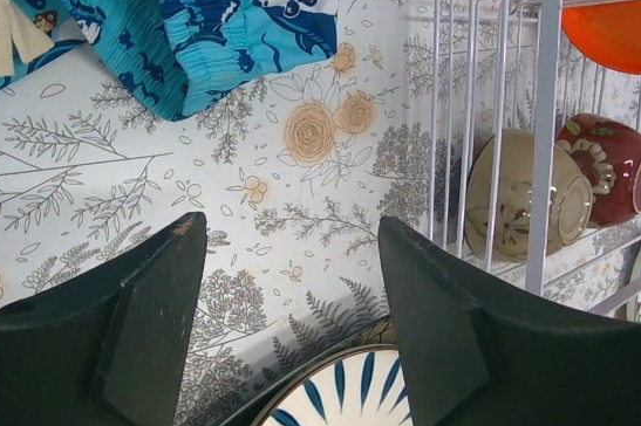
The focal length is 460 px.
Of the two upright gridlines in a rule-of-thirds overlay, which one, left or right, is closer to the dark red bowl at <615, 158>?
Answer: Right
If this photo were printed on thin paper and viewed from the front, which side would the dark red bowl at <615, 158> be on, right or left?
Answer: Right
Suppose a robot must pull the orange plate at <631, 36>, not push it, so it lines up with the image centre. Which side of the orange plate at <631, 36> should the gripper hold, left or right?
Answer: Left
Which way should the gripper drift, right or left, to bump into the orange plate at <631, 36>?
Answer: Right
